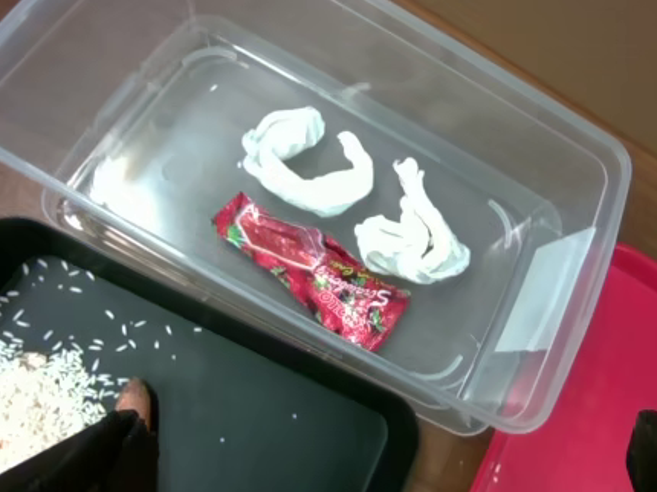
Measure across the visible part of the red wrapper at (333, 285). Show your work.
True size ≈ 13.5 cm
Edges: (223, 207), (393, 328)
Size in pixels = √((393 - 223)² + (328 - 207)²) = 209 px
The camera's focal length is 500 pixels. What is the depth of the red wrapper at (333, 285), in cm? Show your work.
Depth = focal length × true size / size in pixels = 500 × 13.5 / 209 = 32.3 cm
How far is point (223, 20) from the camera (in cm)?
36.0
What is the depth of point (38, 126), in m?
0.27
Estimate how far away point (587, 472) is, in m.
0.34
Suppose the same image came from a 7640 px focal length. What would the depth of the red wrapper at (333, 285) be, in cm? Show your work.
Depth = focal length × true size / size in pixels = 7640 × 13.5 / 209 = 493.5 cm
